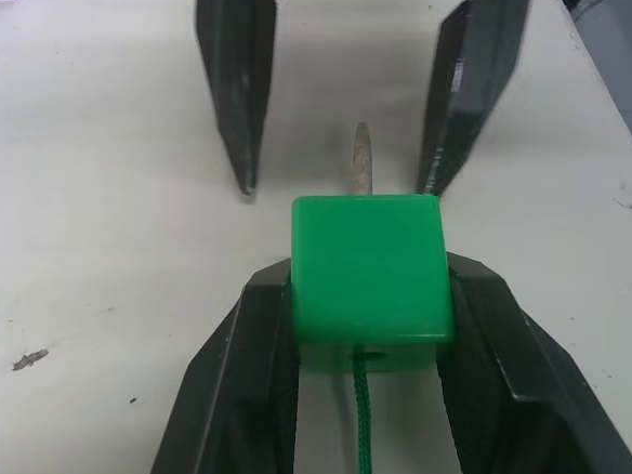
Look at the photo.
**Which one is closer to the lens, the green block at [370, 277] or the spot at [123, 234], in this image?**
the green block at [370, 277]

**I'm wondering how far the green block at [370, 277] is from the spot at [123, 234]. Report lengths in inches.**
2.7 inches

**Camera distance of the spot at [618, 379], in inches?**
3.6 inches

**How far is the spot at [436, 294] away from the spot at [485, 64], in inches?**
2.1 inches

